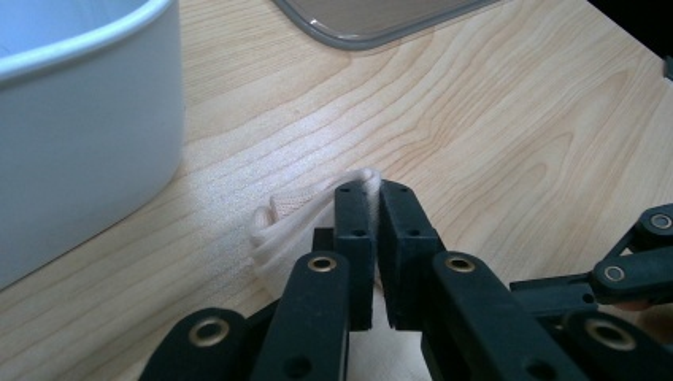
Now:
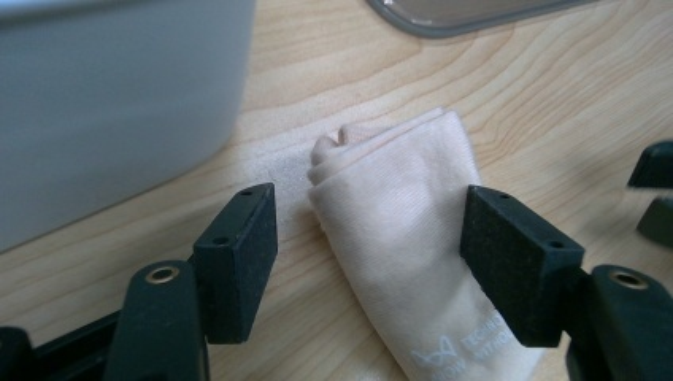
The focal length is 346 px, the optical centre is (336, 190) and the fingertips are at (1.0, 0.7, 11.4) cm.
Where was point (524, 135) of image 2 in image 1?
[454, 127]
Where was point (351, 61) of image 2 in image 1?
[286, 81]
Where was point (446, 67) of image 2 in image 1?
[376, 75]
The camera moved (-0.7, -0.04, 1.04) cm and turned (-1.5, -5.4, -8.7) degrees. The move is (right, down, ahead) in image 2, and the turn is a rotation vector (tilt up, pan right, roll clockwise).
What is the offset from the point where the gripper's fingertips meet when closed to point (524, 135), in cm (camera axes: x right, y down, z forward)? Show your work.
Match in image 1: (454, 127)
Lens distortion: small
Corrected for the turn = (454, 127) rotated by (1.5, 5.4, 8.7) degrees = (502, 137)
Parallax in x = 502 - 524 = -22 px
Pixels from centre = 502 - 336 = 166 px
Depth = (focal length * move right - pixels from centre * move ahead) / parallax = (346 * (-0.7) - 166 * 1.04) / (-22) = (-242.2 - 172.64) / (-22) = -414.84 / (-22) = 18.9 cm
Right of the camera = (x - centre x) * depth / focal length = (524 - 336) * 18.9 / 346 = 10.3 cm
Down from the camera = (y - centre y) * depth / focal length = (135 - 190) * 18.9 / 346 = -3.0 cm
From the fingertips = (right, down, depth) - fingertips = (10.3, -3.0, 18.9) - (1.0, 0.7, 11.4) = (9.3, -3.7, 7.5) cm
Between the fingers? no
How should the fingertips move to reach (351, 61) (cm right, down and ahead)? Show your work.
Match in image 1: (286, 81)
Lens distortion: small
Corrected for the turn = (286, 81) rotated by (1.5, 5.4, 8.7) degrees = (336, 68)
Parallax in x = 336 - 351 = -15 px
Pixels from centre = 336 - 336 = 0 px
Depth = (focal length * move right - pixels from centre * move ahead) / parallax = (346 * (-0.7) - 0 * 1.04) / (-15) = (-242.2 - 0) / (-15) = -242.2 / (-15) = 16.1 cm
Right of the camera = (x - centre x) * depth / focal length = (351 - 336) * 16.1 / 346 = 0.7 cm
Down from the camera = (y - centre y) * depth / focal length = (61 - 190) * 16.1 / 346 = -6.0 cm
From the fingertips = (right, down, depth) - fingertips = (0.7, -6.0, 16.1) - (1.0, 0.7, 11.4) = (-0.3, -6.7, 4.7) cm
Between the fingers? no
